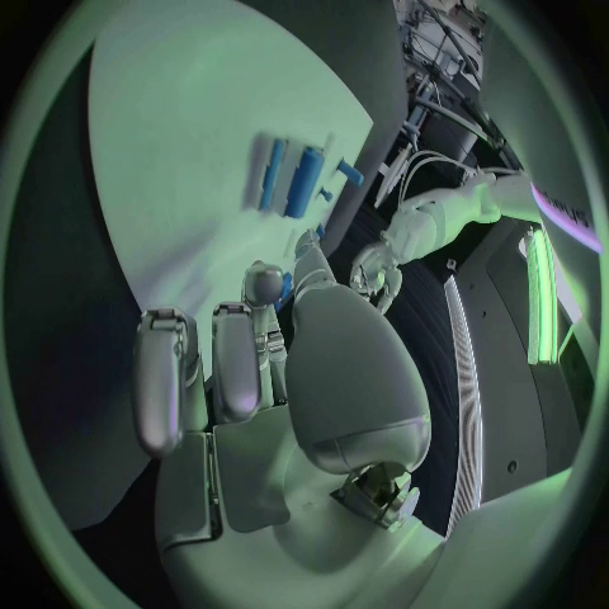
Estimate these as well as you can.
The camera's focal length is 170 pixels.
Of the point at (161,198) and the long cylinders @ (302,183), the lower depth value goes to the point at (161,198).
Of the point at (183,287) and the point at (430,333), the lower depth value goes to the point at (183,287).
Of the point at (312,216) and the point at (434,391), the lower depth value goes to the point at (312,216).
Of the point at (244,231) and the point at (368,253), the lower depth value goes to the point at (244,231).
